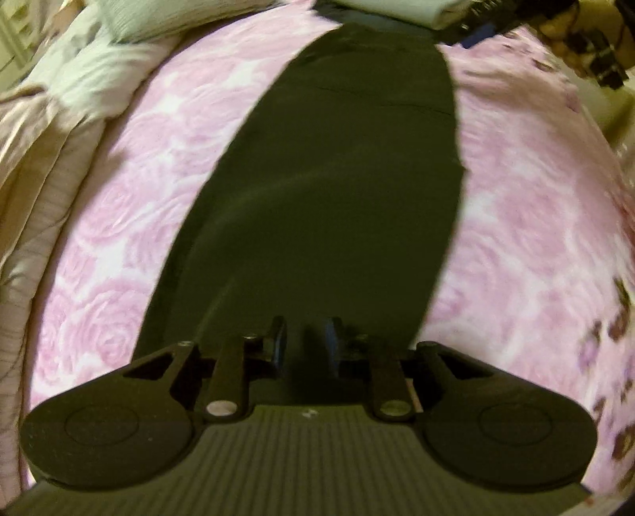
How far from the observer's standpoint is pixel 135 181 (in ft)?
1.050

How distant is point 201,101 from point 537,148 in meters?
0.460

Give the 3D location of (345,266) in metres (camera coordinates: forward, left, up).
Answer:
(0.225, -0.025, -0.003)

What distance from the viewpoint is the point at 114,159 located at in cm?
34.9

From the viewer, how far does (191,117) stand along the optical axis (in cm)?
35.5

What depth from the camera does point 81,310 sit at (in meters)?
0.253

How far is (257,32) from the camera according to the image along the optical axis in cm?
44.7

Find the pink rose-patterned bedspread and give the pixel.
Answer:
(516, 222)

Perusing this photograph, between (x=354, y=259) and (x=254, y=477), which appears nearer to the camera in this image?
(x=254, y=477)

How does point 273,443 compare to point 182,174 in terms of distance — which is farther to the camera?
point 182,174

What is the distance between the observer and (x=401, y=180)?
0.252 meters

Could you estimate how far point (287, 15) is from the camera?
47.1cm

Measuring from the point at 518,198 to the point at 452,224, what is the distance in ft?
0.310

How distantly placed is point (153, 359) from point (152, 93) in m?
0.514

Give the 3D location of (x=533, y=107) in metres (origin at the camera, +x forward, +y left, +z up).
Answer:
(0.299, -0.318, 0.224)

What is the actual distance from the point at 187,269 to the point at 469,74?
1.475ft

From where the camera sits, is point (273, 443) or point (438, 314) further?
point (438, 314)

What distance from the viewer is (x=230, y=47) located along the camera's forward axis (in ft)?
1.416
